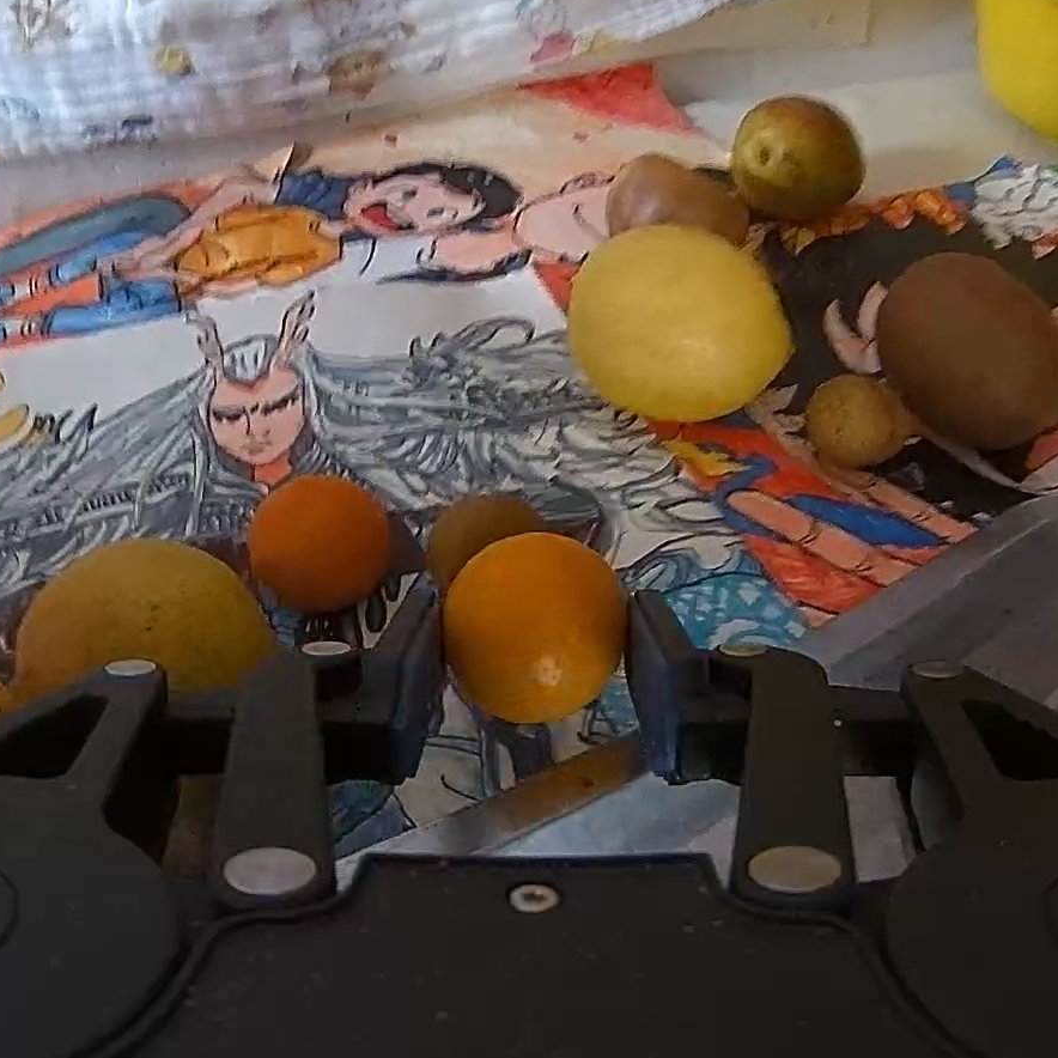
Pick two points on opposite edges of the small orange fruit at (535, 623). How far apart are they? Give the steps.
Actual size ≈ 3.0 cm
Endpoints: (535, 533), (535, 722)
Size in the image = 722 − 533 = 189 px
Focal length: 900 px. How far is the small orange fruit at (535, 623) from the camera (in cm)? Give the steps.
Depth = focal length × actual size / size in the image = 900 × 3.0 / 189 = 14.3 cm
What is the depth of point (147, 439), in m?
0.243
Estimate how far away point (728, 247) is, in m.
0.239
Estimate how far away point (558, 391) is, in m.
0.265
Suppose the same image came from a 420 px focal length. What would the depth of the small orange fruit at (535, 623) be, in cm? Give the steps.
Depth = focal length × actual size / size in the image = 420 × 3.0 / 189 = 6.7 cm
